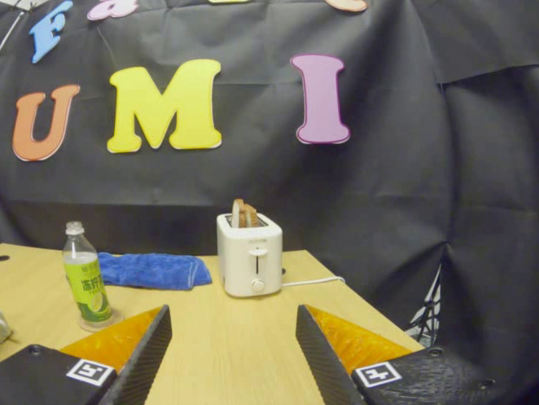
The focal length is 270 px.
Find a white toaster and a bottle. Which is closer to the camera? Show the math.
White toaster: at (247, 245), depth ≈ 54.7 cm
Bottle: at (80, 253), depth ≈ 39.1 cm
Depths: 39.1 < 54.7
Closer to the camera: bottle
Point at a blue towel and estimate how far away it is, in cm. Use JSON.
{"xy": [156, 271], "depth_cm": 68.3}
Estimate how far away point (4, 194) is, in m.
0.85
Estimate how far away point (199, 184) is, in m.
0.82
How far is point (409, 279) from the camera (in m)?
0.82
